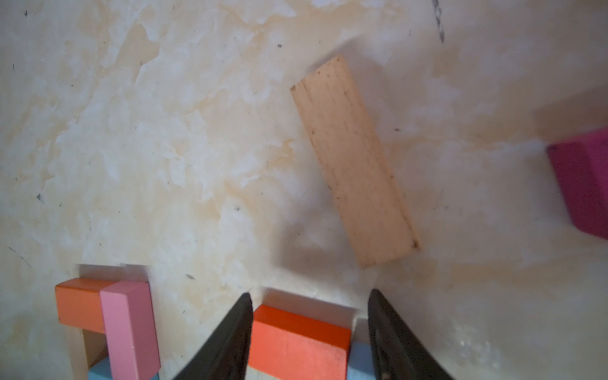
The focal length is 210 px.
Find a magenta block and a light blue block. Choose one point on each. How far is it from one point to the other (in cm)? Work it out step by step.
Magenta block: pixel (125, 297), depth ~ 13.6 cm
Light blue block: pixel (357, 351), depth ~ 9.7 cm
Offset in the image plane ~ 13.9 cm
Depth offset = 13.6 - 9.7 = 3.9 cm
Distance = sqrt(offset in the image plane**2 + depth offset**2) = sqrt(13.9**2 + 3.9**2) = 14.4 cm
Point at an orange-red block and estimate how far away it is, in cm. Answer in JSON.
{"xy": [298, 347], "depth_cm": 9.7}
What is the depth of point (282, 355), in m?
0.100
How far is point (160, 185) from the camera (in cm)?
13.9
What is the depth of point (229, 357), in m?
0.076
